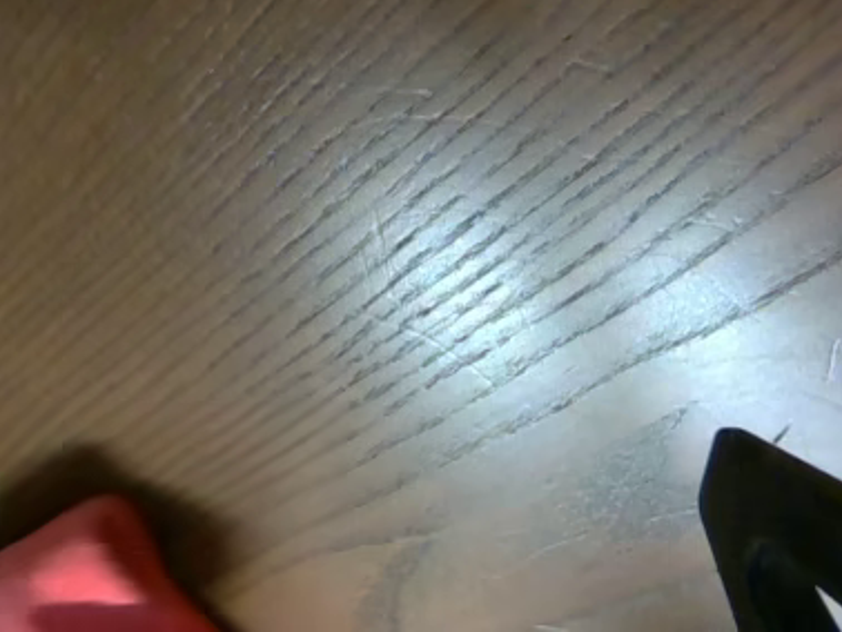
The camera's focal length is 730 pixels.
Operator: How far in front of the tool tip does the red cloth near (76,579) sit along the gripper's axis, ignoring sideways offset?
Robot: 72 millimeters.
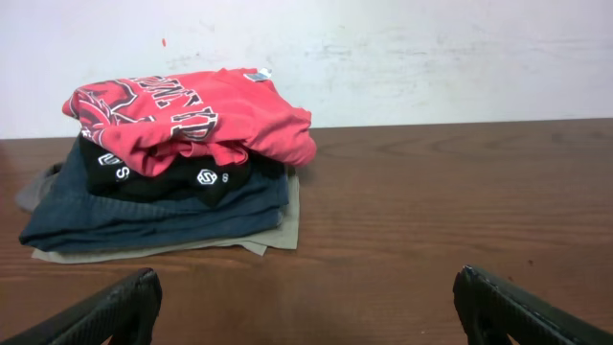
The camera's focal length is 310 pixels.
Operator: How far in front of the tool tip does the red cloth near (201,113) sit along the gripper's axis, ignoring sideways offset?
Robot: 231 millimeters.
